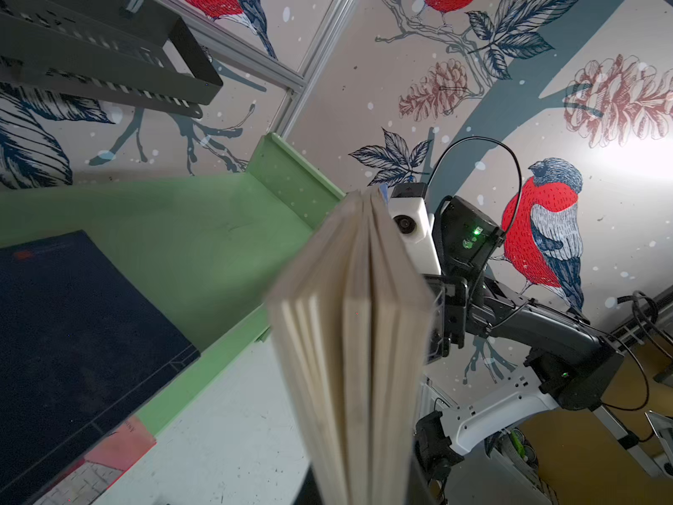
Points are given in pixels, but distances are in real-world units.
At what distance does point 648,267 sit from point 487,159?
429mm

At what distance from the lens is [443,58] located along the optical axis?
2.081ft

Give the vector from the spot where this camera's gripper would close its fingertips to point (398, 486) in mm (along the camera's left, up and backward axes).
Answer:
(-5, 6, 39)

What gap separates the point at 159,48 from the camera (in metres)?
0.443

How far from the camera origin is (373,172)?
77.0cm

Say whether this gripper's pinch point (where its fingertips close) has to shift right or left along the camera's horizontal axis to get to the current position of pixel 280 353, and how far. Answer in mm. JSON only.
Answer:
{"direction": "left", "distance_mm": 17}

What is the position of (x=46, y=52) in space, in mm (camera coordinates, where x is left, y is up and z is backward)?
(245, 158, -259)

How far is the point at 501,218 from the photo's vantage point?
2.197 feet

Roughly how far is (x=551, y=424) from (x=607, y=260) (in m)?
0.508

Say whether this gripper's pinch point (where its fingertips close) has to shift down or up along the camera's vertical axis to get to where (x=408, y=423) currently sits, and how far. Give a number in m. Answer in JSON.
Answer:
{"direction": "up", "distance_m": 0.019}

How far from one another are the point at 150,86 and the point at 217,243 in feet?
0.615

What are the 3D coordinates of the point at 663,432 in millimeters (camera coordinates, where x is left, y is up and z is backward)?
(-604, -311, -482)

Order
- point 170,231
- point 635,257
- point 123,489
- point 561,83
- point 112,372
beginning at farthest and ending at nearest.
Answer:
point 635,257
point 561,83
point 123,489
point 170,231
point 112,372

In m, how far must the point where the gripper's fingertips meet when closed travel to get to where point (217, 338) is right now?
0.199

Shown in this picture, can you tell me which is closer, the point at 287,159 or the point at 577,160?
the point at 287,159

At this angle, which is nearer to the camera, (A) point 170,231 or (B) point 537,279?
(A) point 170,231

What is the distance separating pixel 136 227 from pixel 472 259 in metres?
0.352

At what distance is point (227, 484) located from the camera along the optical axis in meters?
0.425

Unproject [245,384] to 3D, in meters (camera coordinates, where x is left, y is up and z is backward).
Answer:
(0.163, -0.225, -0.539)

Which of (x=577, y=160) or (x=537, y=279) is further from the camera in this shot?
(x=537, y=279)

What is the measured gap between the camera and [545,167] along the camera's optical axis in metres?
0.605

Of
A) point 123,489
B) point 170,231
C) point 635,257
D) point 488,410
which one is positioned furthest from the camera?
point 635,257

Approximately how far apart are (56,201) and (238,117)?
21.11 inches

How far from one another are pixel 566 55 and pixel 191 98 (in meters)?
0.708

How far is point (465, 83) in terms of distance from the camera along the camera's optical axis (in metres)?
0.627

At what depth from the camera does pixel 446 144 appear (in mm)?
675

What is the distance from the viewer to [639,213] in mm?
566
